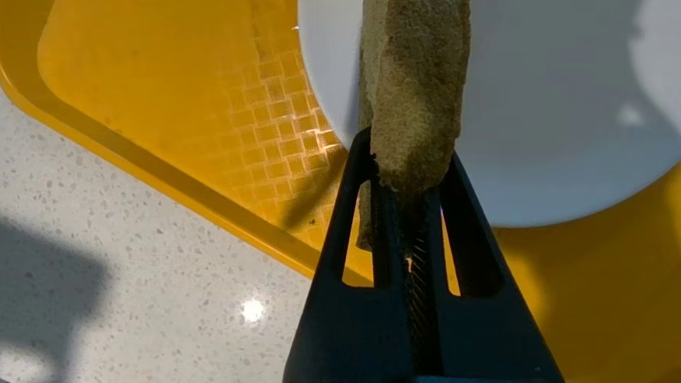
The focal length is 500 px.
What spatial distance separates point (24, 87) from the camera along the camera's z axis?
0.263m

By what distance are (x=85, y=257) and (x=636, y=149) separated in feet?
1.007

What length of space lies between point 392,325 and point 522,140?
174 mm

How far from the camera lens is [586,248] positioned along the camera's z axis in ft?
0.863

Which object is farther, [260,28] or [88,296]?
[88,296]

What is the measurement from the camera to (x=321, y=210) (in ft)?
0.895

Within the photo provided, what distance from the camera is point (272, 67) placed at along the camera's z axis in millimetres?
252

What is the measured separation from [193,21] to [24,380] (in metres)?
0.262

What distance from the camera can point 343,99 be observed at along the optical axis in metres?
0.236

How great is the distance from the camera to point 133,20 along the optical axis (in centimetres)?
25.2

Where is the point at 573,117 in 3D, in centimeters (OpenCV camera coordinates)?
(10.9, -3.5, 22.4)

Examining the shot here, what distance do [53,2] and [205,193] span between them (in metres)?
0.126

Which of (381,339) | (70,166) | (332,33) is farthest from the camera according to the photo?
(70,166)

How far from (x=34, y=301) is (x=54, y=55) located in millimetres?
154

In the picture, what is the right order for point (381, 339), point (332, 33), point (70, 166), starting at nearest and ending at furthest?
point (381, 339), point (332, 33), point (70, 166)

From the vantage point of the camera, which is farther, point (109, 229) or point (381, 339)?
point (109, 229)

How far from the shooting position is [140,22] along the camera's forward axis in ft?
0.829

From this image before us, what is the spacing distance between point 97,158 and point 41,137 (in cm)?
3.4

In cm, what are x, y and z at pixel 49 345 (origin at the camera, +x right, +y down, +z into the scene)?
(-18.5, 9.8, 32.1)

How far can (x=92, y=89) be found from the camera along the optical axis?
0.267 meters

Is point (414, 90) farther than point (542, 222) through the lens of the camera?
No

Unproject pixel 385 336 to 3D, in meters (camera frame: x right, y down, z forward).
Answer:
(0.007, 0.022, 0.076)

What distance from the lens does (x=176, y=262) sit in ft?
0.966
